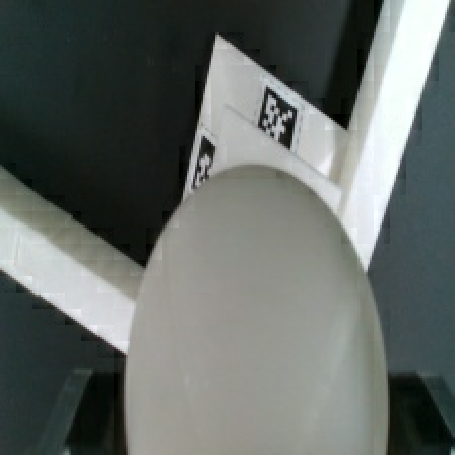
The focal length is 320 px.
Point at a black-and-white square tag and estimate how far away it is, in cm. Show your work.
Location: (277, 116)
Edge pixels: (261, 114), (295, 121)
Size in pixels = √((295 − 261)² + (121 − 114)²) = 35 px
Physical size ≈ 2.0 cm
Distance from the camera = focal length × physical size / size in pixels = 320 × 2.0 / 35 = 18.3 cm
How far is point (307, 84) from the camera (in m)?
0.195
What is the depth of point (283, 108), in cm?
18.4
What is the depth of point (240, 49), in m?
0.193
